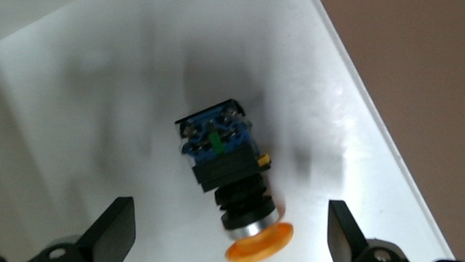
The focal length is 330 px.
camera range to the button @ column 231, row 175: 0.17 m
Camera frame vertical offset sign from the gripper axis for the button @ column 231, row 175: up
